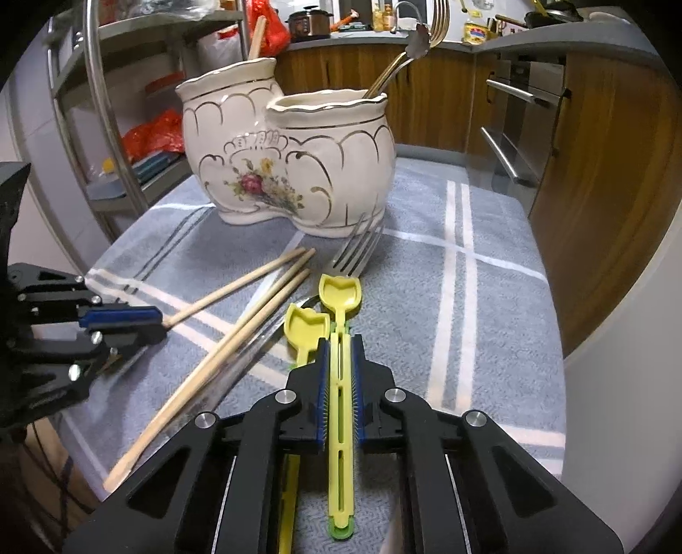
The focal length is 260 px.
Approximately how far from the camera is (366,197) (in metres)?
0.165

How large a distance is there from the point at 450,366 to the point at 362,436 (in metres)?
0.071

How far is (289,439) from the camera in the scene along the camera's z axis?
0.066 m

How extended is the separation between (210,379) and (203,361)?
0.46 inches

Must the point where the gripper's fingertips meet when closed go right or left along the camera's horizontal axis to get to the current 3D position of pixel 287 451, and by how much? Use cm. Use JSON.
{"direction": "left", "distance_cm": 1.8}

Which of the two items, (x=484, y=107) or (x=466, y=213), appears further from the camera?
(x=484, y=107)

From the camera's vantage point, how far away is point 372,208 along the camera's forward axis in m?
0.179

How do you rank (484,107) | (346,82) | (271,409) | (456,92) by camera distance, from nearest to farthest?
(271,409), (484,107), (456,92), (346,82)

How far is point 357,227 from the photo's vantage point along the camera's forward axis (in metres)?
0.187

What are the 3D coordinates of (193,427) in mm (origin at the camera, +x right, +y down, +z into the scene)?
(-45, 44, 61)

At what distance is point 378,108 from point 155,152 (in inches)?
25.03

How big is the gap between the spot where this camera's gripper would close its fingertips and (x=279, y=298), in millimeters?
53

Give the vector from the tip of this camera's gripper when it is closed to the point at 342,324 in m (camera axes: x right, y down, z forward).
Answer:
(-0.001, -0.015, 0.007)

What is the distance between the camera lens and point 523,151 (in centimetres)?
51.4

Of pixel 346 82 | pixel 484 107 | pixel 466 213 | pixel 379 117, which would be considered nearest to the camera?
pixel 379 117

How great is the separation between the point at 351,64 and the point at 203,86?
1498mm

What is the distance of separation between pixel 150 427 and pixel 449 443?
13.8 centimetres

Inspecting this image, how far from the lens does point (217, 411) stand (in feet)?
0.363

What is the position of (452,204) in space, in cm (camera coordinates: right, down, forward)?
(9.9, -6.9, 21.3)

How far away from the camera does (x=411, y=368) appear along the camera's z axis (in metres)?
0.122

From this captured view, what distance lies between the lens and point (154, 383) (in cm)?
11.9

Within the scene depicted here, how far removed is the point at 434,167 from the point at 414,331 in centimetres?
155.3

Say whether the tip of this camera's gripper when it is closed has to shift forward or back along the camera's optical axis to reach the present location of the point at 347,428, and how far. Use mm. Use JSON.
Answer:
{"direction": "back", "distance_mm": 31}

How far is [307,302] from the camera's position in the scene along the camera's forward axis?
0.505 ft

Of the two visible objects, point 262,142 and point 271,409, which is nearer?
point 271,409

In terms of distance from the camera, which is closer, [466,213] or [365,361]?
[365,361]

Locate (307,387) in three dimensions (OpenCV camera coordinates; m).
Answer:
(-0.012, 0.038, 0.088)
